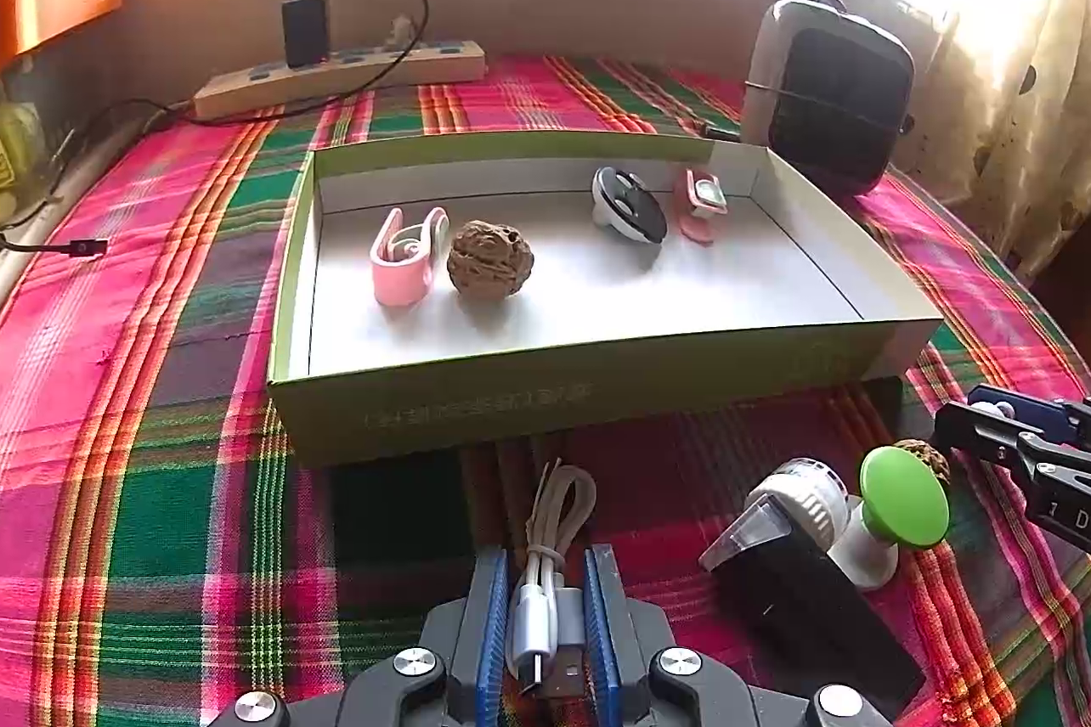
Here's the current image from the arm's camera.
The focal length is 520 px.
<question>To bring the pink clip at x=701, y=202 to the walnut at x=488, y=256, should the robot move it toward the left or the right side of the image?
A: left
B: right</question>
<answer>A</answer>
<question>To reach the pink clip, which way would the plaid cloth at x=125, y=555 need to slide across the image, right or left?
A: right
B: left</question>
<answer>A</answer>
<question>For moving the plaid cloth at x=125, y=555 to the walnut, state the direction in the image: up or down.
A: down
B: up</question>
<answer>B</answer>
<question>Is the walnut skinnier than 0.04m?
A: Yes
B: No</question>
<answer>A</answer>
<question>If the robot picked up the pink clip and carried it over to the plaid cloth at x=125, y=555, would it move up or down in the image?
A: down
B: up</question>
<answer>A</answer>
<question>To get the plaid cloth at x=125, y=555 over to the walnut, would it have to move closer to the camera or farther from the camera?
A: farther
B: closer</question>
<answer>A</answer>
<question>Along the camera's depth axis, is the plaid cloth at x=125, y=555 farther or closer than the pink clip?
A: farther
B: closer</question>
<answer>B</answer>
